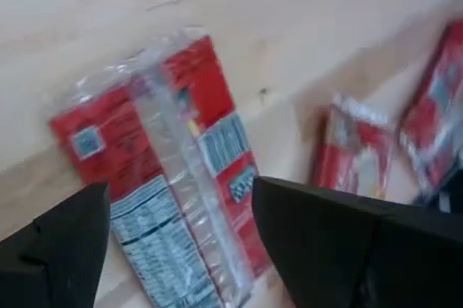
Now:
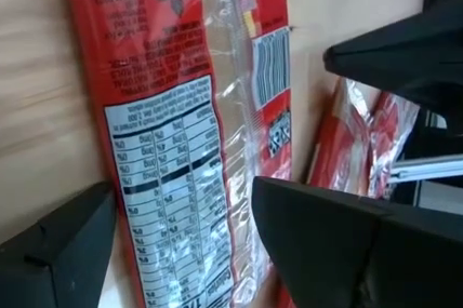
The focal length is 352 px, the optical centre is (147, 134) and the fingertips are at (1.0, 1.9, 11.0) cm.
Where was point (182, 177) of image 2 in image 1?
[154, 233]
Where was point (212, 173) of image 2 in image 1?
[176, 226]
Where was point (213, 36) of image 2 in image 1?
[161, 150]
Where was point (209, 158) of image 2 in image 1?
[171, 219]
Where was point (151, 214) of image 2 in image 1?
[140, 254]
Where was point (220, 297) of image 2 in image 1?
[207, 296]
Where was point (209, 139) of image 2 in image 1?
[169, 209]
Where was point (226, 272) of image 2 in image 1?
[206, 281]
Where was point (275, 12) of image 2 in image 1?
[219, 107]
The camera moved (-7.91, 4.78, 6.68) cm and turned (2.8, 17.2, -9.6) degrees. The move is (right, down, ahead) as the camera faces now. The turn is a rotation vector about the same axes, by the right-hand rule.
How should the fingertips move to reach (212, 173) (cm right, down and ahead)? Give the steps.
Match in image 1: (176, 226)
Lens distortion: small
Corrected for the turn = (176, 226) rotated by (-2.8, -17.2, 9.6) degrees = (51, 242)
Parallax in x = 51 - 212 = -161 px
Pixels from centre = 51 - 147 = -96 px
Depth = (focal length · move right - pixels from centre · move ahead) / parallax = (352 · (-7.91) - (-96) · 6.68) / (-161) = (-2784.32 - (-641.28)) / (-161) = -2143.04 / (-161) = 13.3 cm
Right of the camera = (x - centre x) · depth / focal length = (212 - 147) · 13.3 / 352 = 2.5 cm
Down from the camera = (y - centre y) · depth / focal length = (173 - 134) · 13.3 / 352 = 1.5 cm
Offset = (right, down, depth) - fingertips = (2.5, 1.5, 13.3) - (1.0, 1.9, 11.0) = (1.5, -0.4, 2.3) cm
Between the fingers? no
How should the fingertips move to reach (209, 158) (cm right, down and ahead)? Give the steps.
Match in image 1: (171, 219)
Lens distortion: small
Corrected for the turn = (171, 219) rotated by (-2.8, -17.2, 9.6) degrees = (47, 234)
Parallax in x = 47 - 209 = -162 px
Pixels from centre = 47 - 147 = -100 px
Depth = (focal length · move right - pixels from centre · move ahead) / parallax = (352 · (-7.91) - (-100) · 6.68) / (-162) = (-2784.32 - (-668)) / (-162) = -2116.32 / (-162) = 13.1 cm
Right of the camera = (x - centre x) · depth / focal length = (209 - 147) · 13.1 / 352 = 2.3 cm
Down from the camera = (y - centre y) · depth / focal length = (158 - 134) · 13.1 / 352 = 0.9 cm
Offset = (right, down, depth) - fingertips = (2.3, 0.9, 13.1) - (1.0, 1.9, 11.0) = (1.3, -1.0, 2.1) cm
Between the fingers? no
